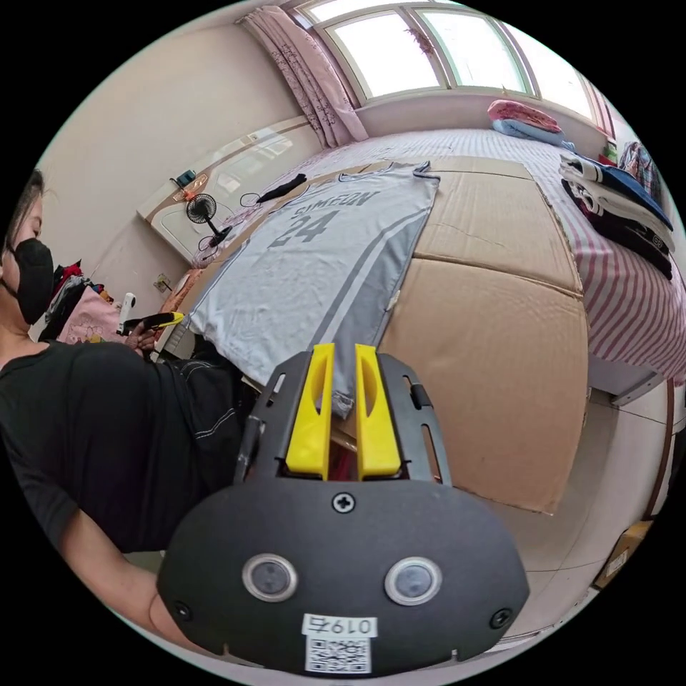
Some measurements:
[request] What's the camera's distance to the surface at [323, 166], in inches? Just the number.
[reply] 47.7
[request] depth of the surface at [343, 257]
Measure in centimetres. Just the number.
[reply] 34.8
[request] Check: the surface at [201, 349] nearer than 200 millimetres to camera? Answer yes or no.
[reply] No.
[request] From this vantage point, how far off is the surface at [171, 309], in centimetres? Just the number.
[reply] 90.0
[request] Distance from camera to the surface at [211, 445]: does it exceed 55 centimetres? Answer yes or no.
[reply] No.
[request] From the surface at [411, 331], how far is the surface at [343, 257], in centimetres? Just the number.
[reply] 20.2
